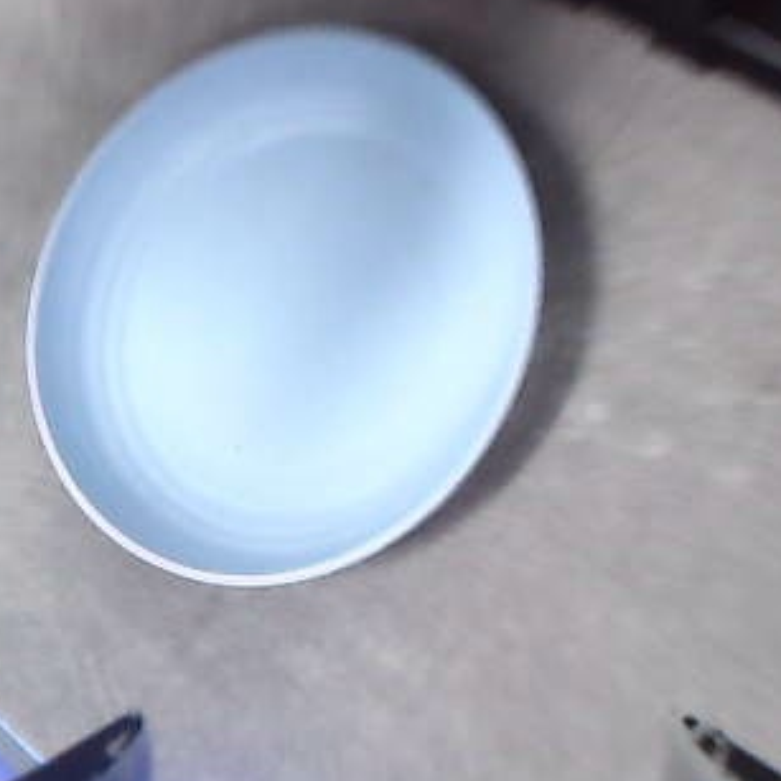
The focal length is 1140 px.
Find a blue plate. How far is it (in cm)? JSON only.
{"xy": [291, 273], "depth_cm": 42.3}
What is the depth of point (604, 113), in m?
0.395
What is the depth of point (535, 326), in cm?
39.1
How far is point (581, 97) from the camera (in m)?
0.399
